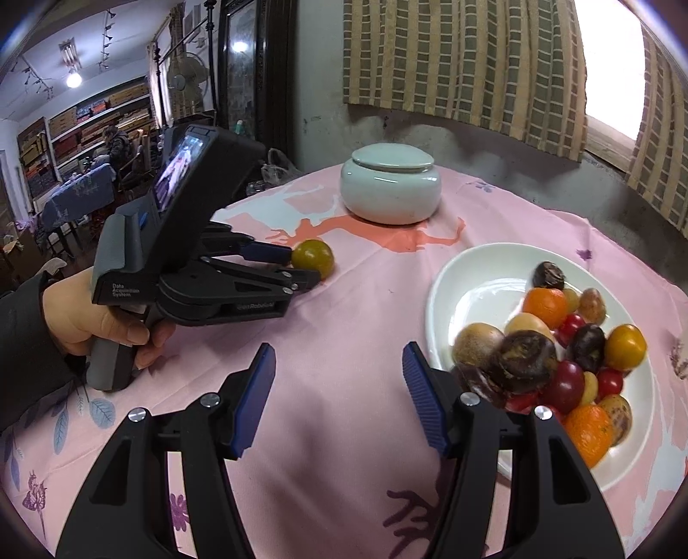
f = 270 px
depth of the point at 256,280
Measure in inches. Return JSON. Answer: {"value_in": 6.6}
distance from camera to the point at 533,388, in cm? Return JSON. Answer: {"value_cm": 11.0}
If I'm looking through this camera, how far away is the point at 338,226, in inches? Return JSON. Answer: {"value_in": 12.8}
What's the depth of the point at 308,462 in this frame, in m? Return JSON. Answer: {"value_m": 0.130}
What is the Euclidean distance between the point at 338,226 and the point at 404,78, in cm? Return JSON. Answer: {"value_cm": 79.4}
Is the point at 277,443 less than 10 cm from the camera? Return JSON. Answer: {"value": false}
